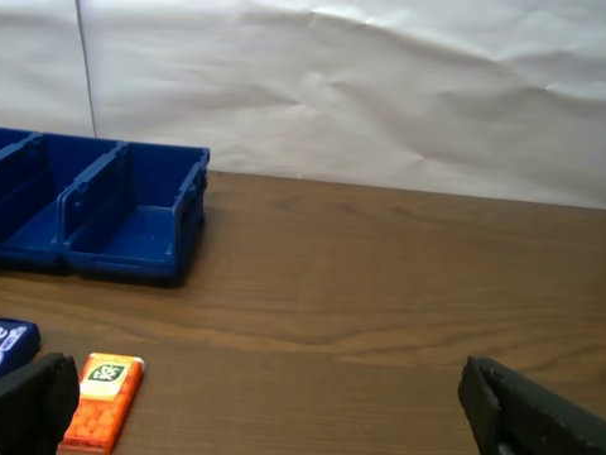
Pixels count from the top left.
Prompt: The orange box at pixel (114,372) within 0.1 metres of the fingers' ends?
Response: No

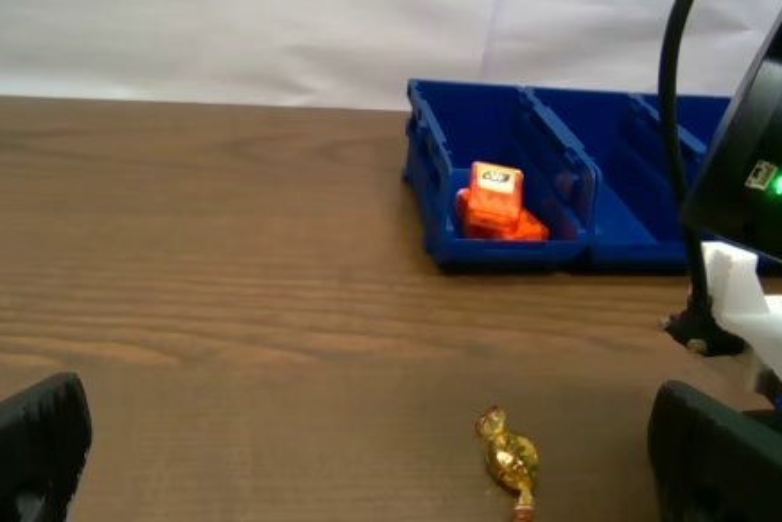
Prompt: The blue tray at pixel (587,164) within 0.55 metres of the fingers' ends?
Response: Yes

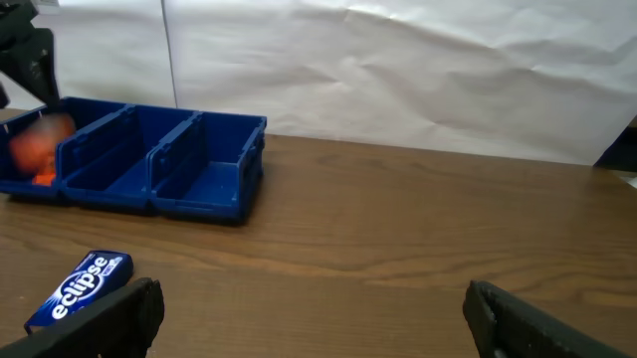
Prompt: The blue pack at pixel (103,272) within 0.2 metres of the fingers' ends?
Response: No

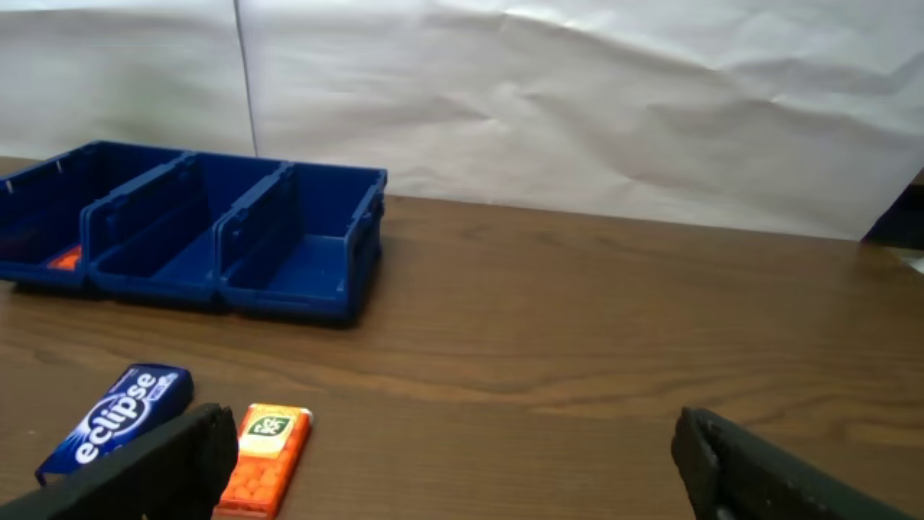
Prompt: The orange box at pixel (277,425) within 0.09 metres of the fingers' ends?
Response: No

